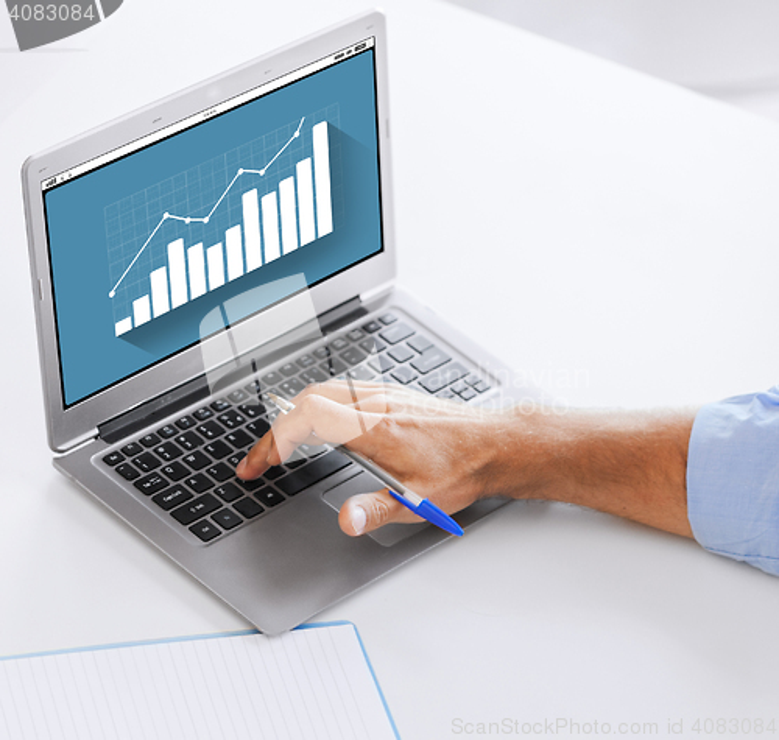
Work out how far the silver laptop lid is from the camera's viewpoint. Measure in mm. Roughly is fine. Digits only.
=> 1125
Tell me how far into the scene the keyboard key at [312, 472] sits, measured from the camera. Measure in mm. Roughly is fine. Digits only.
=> 1109
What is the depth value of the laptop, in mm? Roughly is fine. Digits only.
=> 1175
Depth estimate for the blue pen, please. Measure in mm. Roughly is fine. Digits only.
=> 1089
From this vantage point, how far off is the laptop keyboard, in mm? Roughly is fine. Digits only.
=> 1147
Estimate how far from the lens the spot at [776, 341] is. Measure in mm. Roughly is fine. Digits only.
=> 1249
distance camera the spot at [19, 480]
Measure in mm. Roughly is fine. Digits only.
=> 1124
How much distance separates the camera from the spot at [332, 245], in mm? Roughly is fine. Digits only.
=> 1207
